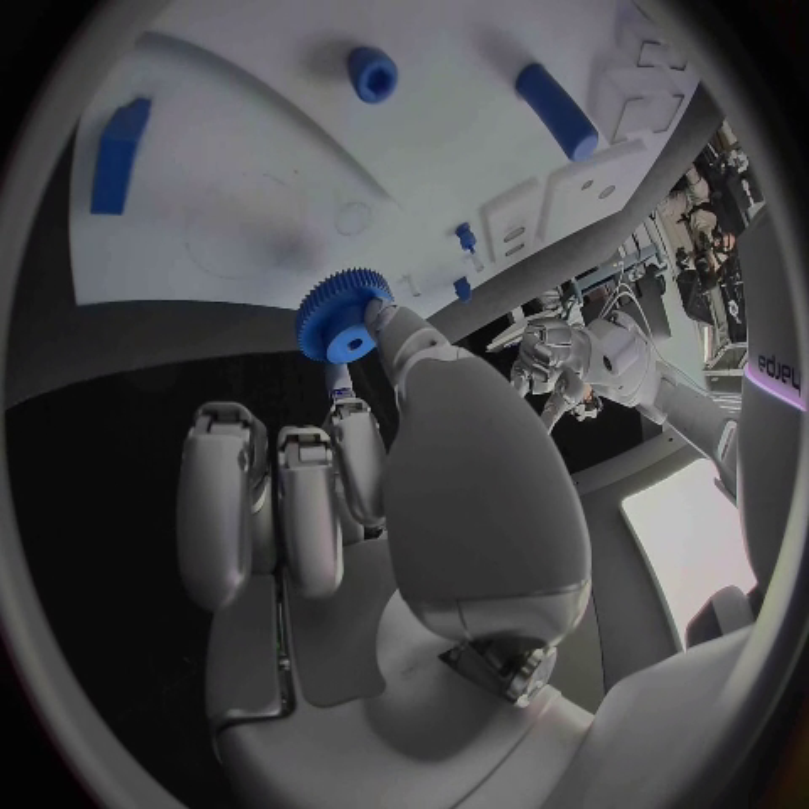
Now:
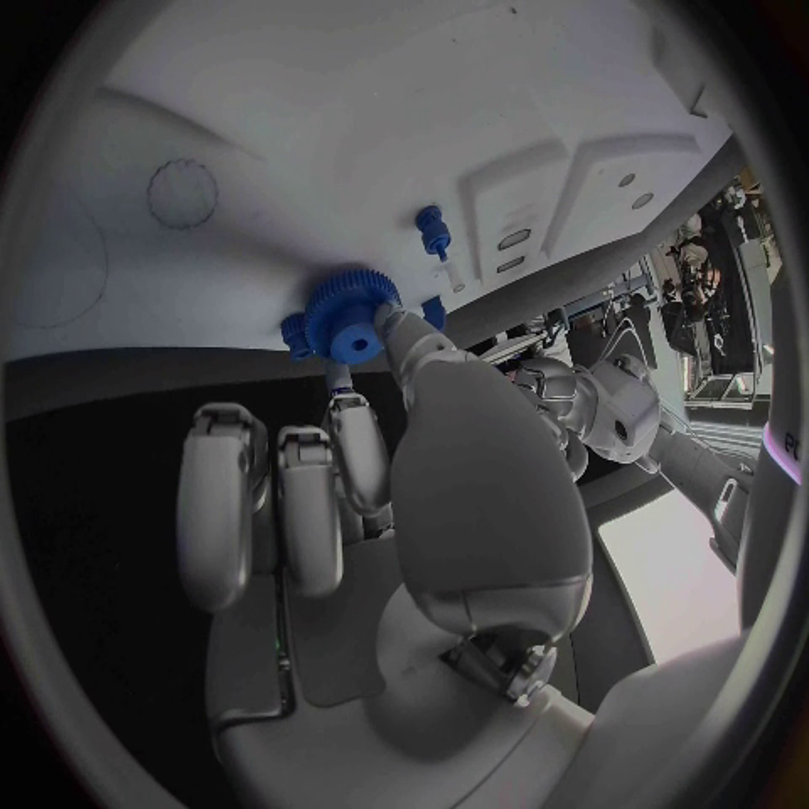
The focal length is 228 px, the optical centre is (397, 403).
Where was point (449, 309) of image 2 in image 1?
[473, 285]
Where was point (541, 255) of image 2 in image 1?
[537, 241]
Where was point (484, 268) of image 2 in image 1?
[496, 254]
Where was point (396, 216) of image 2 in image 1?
[443, 230]
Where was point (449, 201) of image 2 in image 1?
[474, 220]
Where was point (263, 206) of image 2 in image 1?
[383, 226]
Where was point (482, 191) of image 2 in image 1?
[492, 213]
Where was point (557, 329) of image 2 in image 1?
[571, 304]
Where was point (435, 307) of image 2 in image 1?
[463, 285]
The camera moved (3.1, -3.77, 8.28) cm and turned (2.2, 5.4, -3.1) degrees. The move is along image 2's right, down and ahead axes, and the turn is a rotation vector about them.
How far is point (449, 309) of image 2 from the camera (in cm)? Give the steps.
In image 1: (473, 285)
Lens distortion: too large to triangulate
Estimated depth ≈ 23.8 cm
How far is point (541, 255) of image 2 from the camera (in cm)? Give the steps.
In image 1: (537, 241)
Lens distortion: too large to triangulate
Estimated depth ≈ 16.6 cm
